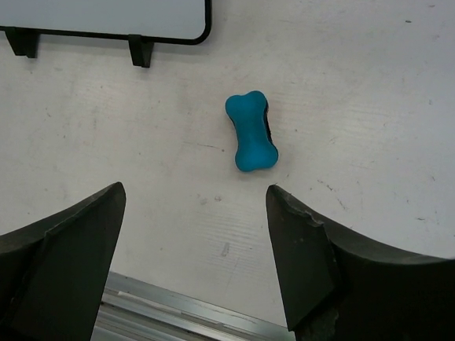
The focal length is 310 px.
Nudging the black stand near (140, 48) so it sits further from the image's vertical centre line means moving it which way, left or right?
left

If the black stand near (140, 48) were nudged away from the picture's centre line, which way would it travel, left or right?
left

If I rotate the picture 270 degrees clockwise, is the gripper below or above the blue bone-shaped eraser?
below

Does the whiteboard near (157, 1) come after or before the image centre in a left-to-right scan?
before

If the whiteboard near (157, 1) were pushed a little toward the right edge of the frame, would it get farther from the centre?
no

